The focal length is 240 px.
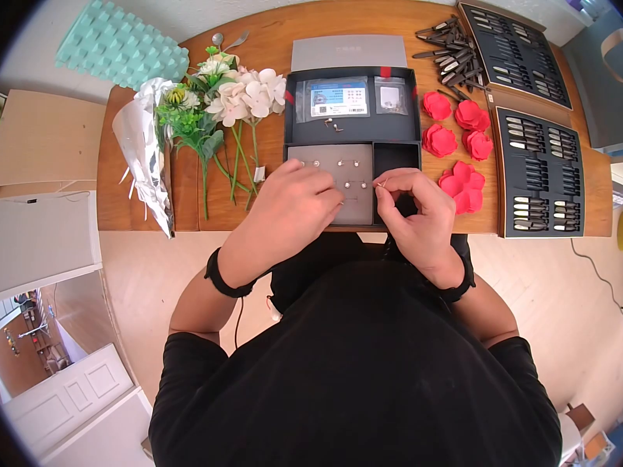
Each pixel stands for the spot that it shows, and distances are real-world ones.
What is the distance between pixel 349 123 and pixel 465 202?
220 mm

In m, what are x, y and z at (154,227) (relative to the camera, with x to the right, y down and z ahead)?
(-0.367, -0.016, 0.472)

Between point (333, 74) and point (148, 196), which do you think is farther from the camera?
point (148, 196)

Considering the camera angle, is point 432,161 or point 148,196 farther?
point 148,196

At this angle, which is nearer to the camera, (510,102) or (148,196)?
(510,102)

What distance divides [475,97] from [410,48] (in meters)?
0.145

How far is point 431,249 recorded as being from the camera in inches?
10.03

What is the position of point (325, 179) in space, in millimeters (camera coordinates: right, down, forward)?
(16, -65, 287)

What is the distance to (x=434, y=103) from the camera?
0.302 meters

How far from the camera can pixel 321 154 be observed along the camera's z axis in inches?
13.23

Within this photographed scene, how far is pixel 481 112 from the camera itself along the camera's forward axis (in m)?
0.277

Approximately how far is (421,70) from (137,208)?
662 mm

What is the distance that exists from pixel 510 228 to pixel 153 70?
0.712 meters

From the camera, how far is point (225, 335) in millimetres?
403

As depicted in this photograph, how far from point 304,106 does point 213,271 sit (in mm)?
289

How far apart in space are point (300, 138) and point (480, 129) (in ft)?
0.984

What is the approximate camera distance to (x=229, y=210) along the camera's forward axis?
1.350 feet

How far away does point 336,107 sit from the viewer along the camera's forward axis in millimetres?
346

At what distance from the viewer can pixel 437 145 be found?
1.014 feet

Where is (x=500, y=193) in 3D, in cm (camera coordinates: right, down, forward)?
(30.4, -6.6, 29.7)

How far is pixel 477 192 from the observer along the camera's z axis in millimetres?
307
